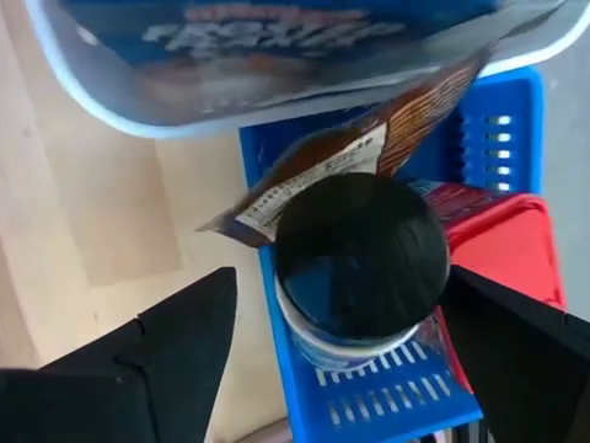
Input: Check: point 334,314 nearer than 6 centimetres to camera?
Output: No.
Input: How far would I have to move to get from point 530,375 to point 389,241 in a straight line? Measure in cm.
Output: 3.5 centimetres.
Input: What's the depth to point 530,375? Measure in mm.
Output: 69 millimetres.
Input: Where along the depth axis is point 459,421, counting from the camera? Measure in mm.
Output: 179 millimetres.
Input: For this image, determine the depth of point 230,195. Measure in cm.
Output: 19.0 centimetres.
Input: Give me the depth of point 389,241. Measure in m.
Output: 0.082 metres.
